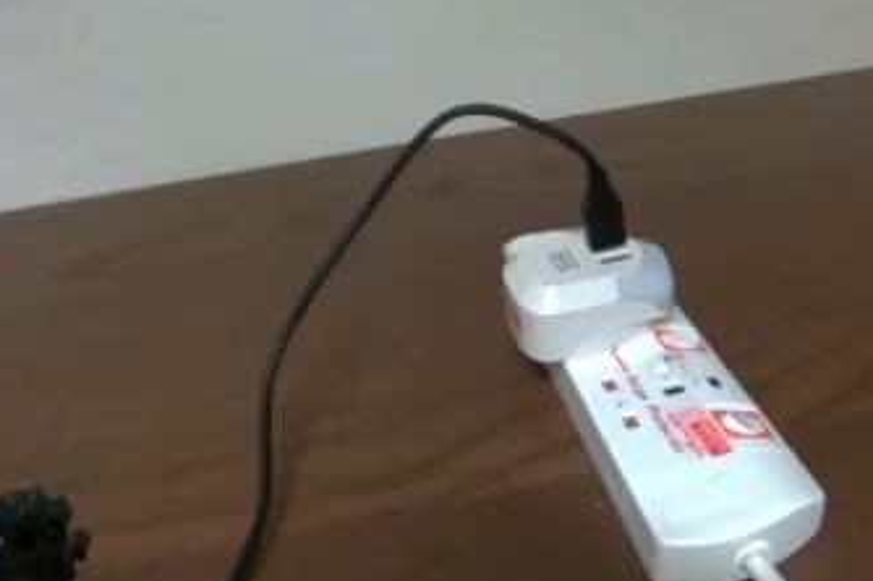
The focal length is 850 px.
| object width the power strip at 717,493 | 2.5 in |
